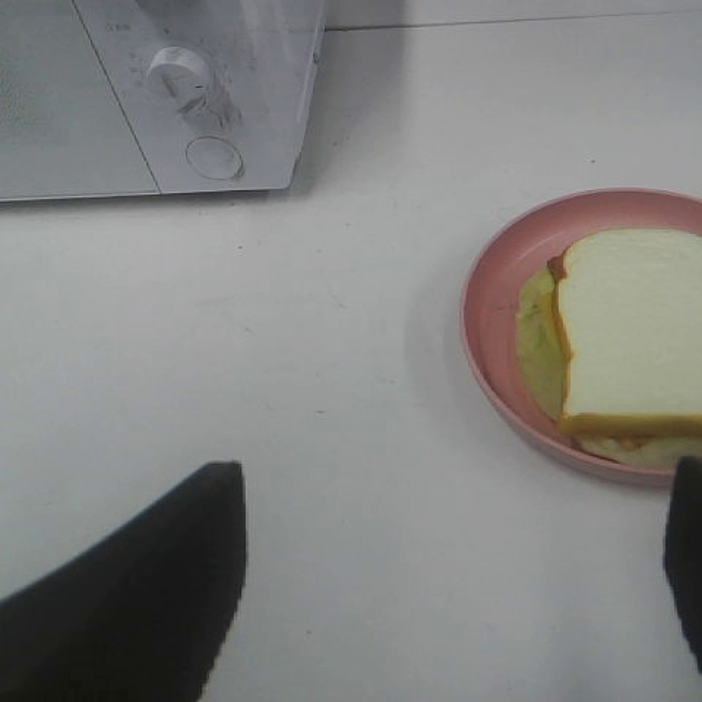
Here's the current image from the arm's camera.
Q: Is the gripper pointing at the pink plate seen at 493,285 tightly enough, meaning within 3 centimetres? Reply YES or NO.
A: NO
